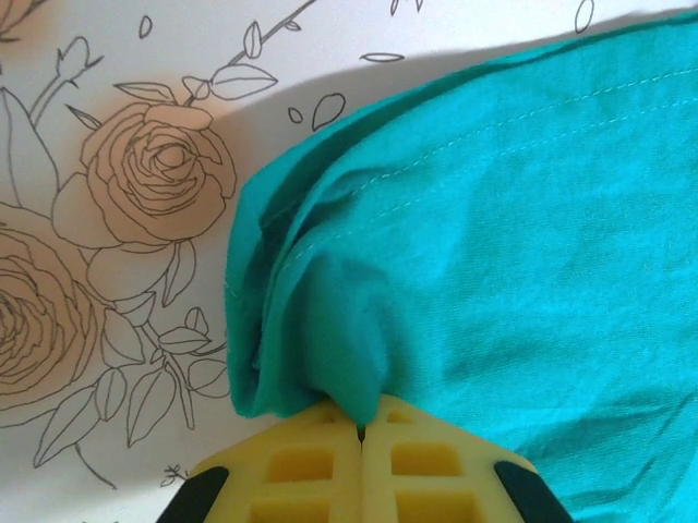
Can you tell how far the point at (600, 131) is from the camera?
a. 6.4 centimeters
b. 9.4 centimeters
b. 9.4 centimeters
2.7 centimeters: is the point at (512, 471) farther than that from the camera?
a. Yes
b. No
a. Yes
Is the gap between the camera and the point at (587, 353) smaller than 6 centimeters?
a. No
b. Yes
a. No
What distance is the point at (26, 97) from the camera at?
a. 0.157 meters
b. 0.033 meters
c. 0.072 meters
c. 0.072 meters
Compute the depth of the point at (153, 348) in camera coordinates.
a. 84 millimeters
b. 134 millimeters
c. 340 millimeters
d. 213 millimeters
a. 84 millimeters
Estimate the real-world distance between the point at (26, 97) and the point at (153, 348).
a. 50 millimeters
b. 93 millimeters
a. 50 millimeters
